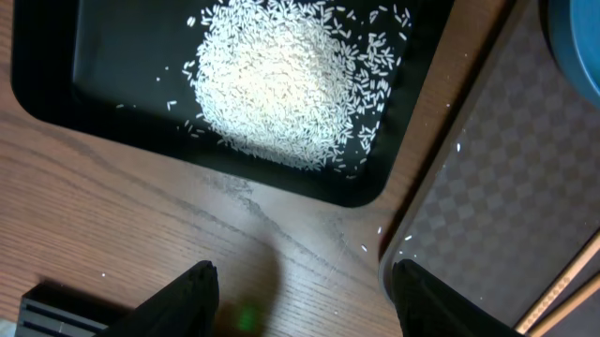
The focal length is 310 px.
- Tell me the distance from the camera to pixel column 292, row 167.
a: 25.4 cm b: 202.5 cm c: 101.4 cm d: 50.8 cm
- a
- What's the depth of pixel column 82, row 247 in this frame?
a: 61.7 cm b: 28.8 cm
- b
- how far away is pixel column 366, row 197 from the camera in this shot
a: 22.7 cm b: 37.8 cm
- a
- Quick one: depth of pixel column 226, row 124?
a: 52.6 cm b: 24.8 cm c: 111.4 cm
- b
- Pixel column 388, row 22 is how far from the camera?
a: 22.6 cm b: 14.4 cm
- a
- How far back from the lens is pixel column 499, row 116?
a: 23.9 cm b: 68.6 cm c: 14.1 cm d: 40.5 cm
- a
- Could you tell me how far apart pixel column 388, row 22 and pixel column 226, row 124 really are?
a: 14.8 cm b: 29.0 cm
- a
- Would pixel column 217, row 132 be more than 50 cm from the camera in this shot?
a: Yes b: No
- b
